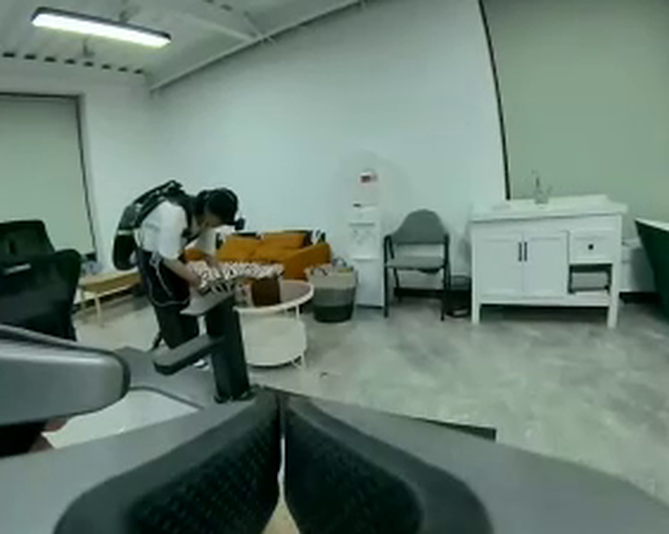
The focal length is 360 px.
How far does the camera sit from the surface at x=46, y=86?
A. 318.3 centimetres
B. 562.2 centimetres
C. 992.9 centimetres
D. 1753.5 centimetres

A

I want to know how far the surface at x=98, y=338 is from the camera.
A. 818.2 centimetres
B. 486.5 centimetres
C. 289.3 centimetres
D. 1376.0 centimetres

C

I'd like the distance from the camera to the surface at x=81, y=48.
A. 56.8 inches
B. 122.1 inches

B

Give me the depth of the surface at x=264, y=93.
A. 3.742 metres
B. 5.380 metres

A

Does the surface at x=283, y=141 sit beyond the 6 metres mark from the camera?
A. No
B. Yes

A

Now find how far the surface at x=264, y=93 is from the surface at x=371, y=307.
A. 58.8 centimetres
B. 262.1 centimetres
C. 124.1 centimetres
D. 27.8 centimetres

B

